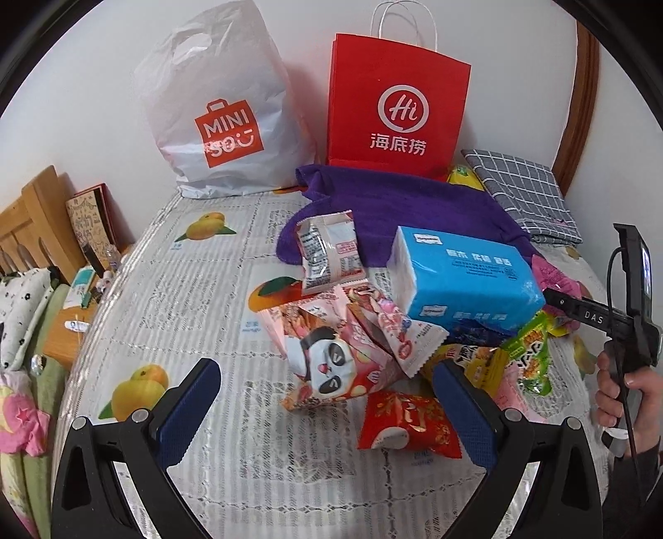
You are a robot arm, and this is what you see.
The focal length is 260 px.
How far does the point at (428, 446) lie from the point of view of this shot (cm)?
12.8 cm
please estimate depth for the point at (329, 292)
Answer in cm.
23.5 cm
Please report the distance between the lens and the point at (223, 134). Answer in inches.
11.9 in
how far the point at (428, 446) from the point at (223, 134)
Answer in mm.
427 mm
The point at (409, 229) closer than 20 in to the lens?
yes
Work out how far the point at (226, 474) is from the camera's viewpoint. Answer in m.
0.127 m
